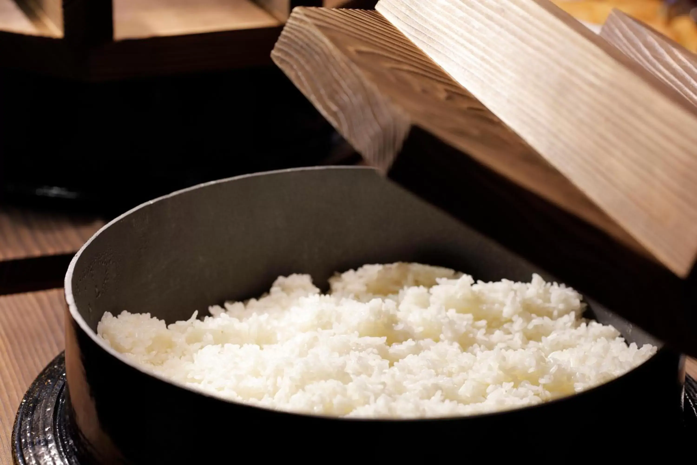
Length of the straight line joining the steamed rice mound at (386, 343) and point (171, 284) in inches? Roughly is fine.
approx 4 inches

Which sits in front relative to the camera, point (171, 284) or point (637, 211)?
Pretty sure it's point (637, 211).

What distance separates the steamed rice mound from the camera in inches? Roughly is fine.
20 inches.

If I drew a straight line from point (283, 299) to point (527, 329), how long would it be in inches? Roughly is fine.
I get 5 inches.

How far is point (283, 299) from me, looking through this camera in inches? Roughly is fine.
Somewhere near 23 inches.

